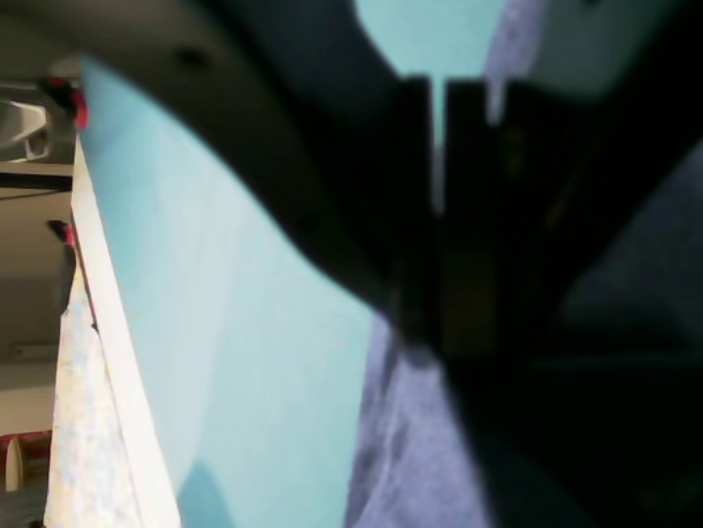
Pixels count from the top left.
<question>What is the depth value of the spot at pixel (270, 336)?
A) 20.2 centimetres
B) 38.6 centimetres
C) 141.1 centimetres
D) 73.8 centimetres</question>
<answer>B)</answer>
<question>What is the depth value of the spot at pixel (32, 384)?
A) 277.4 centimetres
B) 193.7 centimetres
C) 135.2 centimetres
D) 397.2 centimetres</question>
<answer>D)</answer>
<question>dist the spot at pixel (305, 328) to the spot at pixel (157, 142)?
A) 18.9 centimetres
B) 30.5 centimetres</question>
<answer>B)</answer>
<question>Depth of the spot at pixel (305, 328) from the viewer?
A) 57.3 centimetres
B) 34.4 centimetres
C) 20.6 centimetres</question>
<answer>B)</answer>
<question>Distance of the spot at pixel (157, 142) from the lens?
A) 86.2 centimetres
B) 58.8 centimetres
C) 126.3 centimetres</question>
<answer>B)</answer>
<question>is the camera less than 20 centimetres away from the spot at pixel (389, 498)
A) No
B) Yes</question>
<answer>A)</answer>
